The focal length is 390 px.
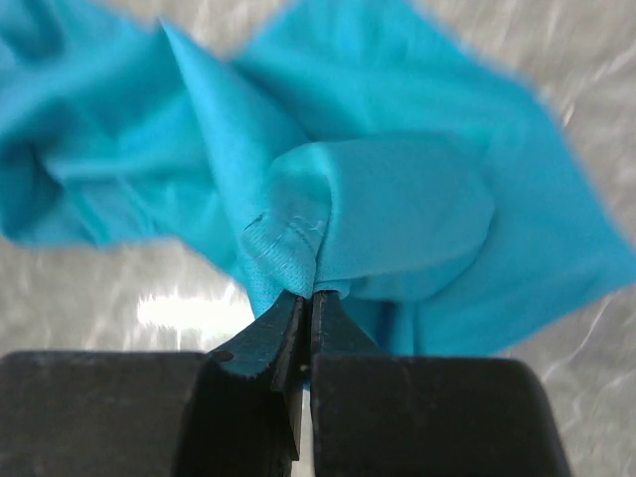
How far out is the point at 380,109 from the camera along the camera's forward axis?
9.94 inches

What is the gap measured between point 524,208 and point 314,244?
16.9cm

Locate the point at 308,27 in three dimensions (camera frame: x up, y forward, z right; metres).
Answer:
(0.140, 0.261, -0.011)

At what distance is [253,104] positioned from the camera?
20.2 cm

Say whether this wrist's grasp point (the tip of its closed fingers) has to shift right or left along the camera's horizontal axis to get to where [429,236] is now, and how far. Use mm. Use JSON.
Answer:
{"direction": "right", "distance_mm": 58}

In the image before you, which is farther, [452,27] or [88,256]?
[88,256]

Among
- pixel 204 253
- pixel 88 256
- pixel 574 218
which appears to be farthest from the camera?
pixel 88 256

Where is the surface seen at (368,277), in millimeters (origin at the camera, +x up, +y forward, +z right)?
(-18, 175, 19)

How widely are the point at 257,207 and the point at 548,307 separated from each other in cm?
19.8

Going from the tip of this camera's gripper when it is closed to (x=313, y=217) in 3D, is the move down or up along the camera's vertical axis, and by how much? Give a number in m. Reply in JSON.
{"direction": "up", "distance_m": 0.026}

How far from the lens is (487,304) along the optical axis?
0.807 feet

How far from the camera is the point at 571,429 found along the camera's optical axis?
250 mm

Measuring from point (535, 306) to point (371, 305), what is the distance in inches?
4.23

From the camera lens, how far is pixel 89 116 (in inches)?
10.42

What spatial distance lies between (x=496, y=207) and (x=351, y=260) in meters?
0.141

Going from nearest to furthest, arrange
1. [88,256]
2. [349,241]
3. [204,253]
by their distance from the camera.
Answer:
[349,241] < [204,253] < [88,256]

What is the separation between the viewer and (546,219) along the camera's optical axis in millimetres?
244

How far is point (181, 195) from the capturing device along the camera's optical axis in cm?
27.2

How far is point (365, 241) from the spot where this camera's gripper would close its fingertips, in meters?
0.028

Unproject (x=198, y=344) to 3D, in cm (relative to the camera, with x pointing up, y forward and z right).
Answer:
(-7.9, 28.7, -9.4)

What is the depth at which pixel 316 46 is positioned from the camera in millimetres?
259

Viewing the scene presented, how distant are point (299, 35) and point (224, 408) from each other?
0.268 m

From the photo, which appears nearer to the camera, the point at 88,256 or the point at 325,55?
the point at 325,55

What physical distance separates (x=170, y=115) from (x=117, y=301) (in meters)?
0.145

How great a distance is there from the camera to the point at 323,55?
0.257 m

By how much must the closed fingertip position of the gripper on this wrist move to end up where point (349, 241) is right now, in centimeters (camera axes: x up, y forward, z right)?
(1.6, 0.1, 1.4)

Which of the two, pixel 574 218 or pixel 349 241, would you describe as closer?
pixel 349 241
